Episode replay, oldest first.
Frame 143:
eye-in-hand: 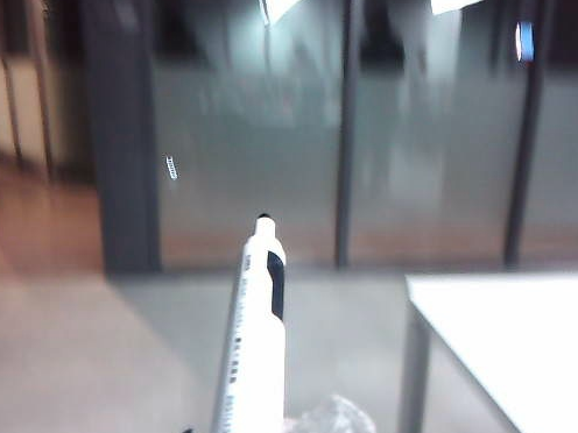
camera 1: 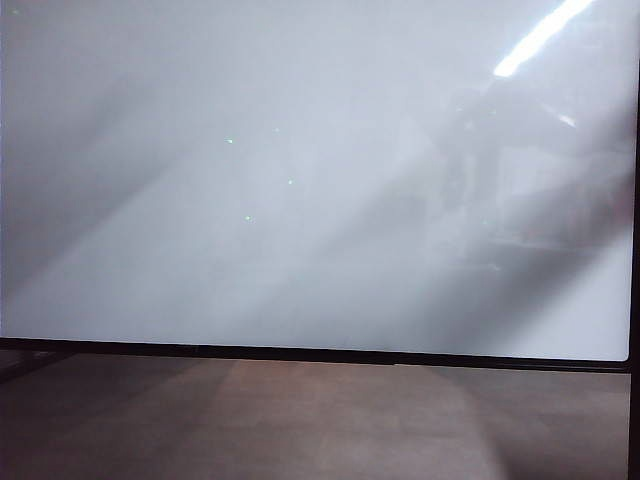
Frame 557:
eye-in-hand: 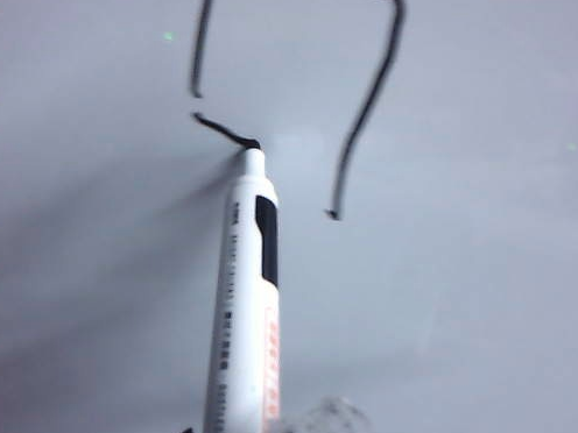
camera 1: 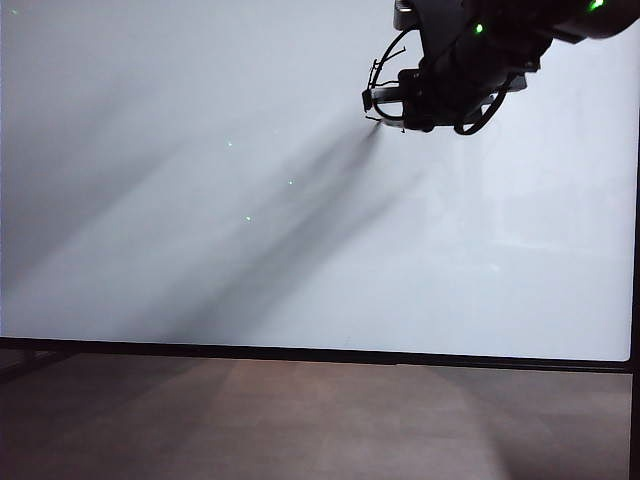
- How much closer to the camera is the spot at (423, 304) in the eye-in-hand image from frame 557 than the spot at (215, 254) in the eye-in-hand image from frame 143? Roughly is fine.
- 2.7 m.
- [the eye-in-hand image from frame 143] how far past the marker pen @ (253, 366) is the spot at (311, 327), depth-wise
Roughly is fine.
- 2.3 m.
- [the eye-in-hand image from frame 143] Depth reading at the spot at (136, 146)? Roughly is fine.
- 2.7 m.
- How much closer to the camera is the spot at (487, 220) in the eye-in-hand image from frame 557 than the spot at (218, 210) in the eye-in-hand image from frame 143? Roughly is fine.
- 2.7 m.
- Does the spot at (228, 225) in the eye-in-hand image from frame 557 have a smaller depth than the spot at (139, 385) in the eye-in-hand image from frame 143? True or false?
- True.
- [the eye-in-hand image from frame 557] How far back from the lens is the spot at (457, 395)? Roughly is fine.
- 0.2 m.
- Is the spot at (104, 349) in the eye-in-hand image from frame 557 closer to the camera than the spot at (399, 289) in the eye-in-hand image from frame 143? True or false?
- True.
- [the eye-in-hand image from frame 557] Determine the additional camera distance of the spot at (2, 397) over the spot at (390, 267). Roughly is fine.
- 0.1 m.
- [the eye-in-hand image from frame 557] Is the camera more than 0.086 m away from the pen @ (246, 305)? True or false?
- True.
